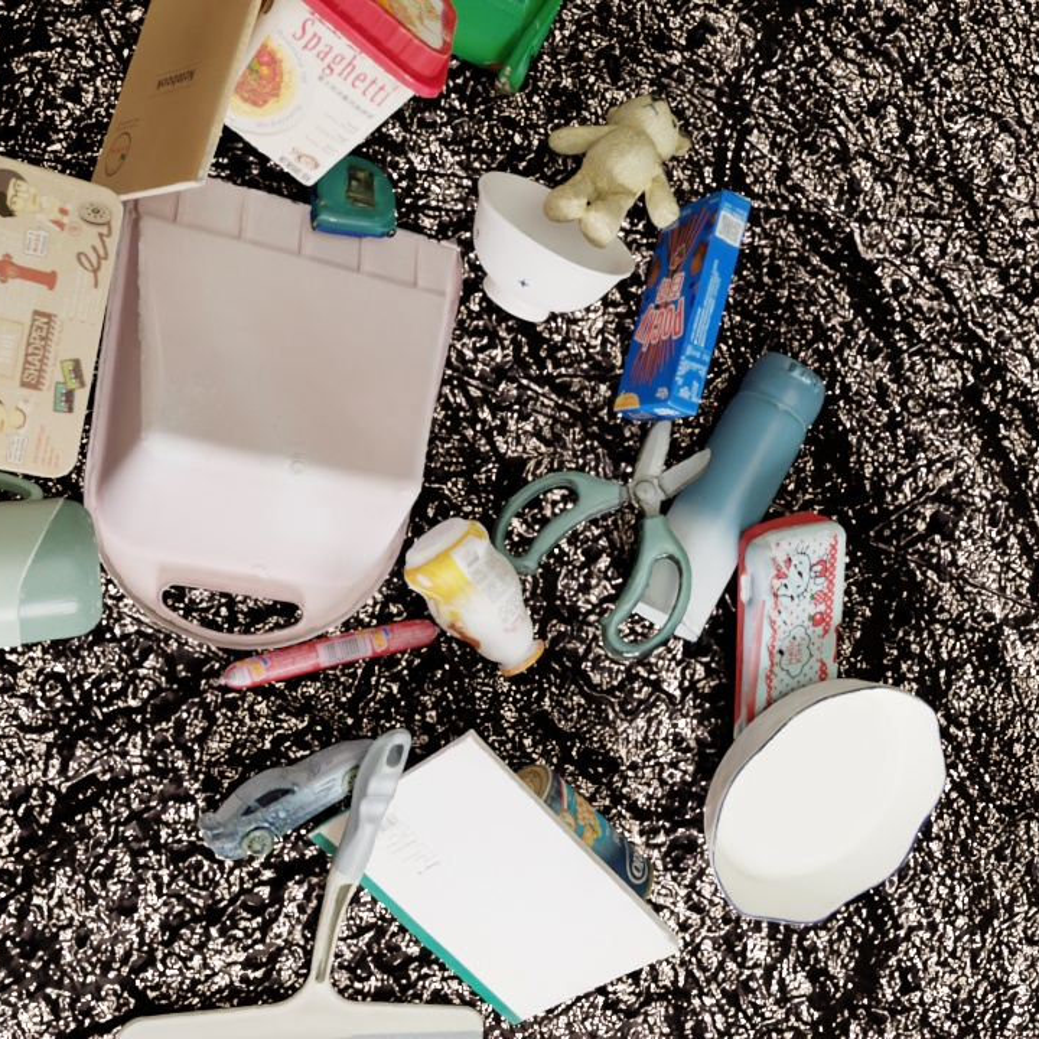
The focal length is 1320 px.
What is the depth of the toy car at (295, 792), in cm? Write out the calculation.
Edge pixels: (212, 852), (371, 739)
True size ≈ 12.3 cm
Size in the image = √((371 - 212)² + (852 - 739)²) = 195 px
Depth = focal length · true size / size in the image = 1320 · 12.3 / 195 = 83.3 cm
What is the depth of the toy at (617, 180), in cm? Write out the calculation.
Edge pixels: (614, 108), (614, 239)
True size ≈ 9.0 cm
Size in the image = 239 - 108 = 131 px
Depth = focal length · true size / size in the image = 1320 · 9.0 / 131 = 90.7 cm
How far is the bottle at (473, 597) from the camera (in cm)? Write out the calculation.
Edge pixels: (427, 531), (528, 667)
True size ≈ 11.3 cm
Size in the image = √((528 - 427)² + (667 - 531)²) = 169 px
Depth = focal length · true size / size in the image = 1320 · 11.3 / 169 = 88.3 cm
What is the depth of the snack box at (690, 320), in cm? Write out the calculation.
Edge pixels: (711, 194), (652, 421)
True size ≈ 16.6 cm
Size in the image = √((711 - 652)² + (421 - 194)²) = 235 px
Depth = focal length · true size / size in the image = 1320 · 16.6 / 235 = 93.2 cm
